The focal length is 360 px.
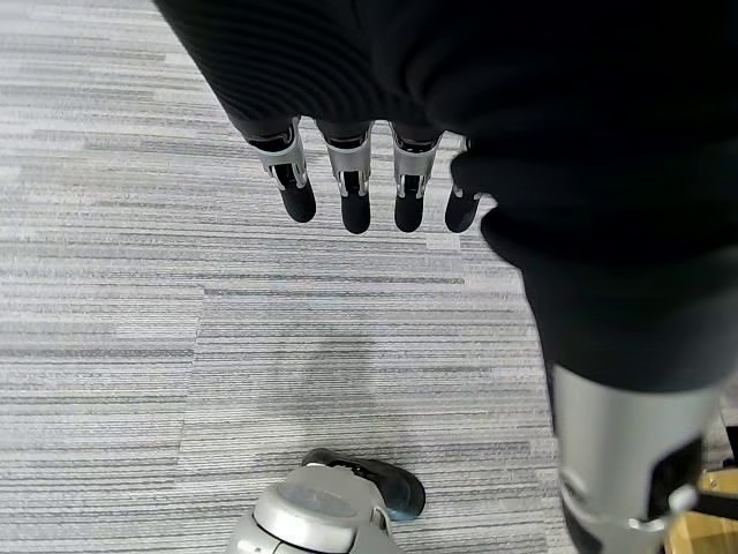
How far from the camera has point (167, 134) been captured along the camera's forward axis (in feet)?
2.131

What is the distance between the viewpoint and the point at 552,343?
0.075 metres

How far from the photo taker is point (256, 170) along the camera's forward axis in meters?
0.645

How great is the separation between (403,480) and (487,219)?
1.618ft

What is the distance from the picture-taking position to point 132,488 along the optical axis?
471 millimetres

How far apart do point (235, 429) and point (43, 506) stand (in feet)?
0.808

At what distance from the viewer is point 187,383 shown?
20.38 inches

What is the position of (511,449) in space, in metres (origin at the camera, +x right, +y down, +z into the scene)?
(0.199, 0.224, 0.536)

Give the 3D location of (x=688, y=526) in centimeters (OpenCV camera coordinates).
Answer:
(43.4, 31.9, 49.9)

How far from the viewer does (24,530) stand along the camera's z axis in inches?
17.46

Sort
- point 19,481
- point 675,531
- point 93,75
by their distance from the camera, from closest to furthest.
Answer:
point 19,481, point 675,531, point 93,75

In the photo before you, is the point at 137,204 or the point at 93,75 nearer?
the point at 137,204

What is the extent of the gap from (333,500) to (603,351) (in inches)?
9.19

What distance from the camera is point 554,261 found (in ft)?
0.210

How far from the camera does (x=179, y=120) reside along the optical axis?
26.05 inches

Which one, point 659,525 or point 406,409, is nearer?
point 659,525

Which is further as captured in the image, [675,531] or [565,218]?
[675,531]

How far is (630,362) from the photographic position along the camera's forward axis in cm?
6.7

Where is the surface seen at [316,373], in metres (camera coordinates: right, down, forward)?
(-0.091, 0.113, 0.542)

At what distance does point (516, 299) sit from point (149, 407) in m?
0.583

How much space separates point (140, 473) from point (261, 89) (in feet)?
1.837

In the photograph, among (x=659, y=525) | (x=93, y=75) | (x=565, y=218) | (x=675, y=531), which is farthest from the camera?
(x=93, y=75)

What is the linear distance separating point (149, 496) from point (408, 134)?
55.7 centimetres
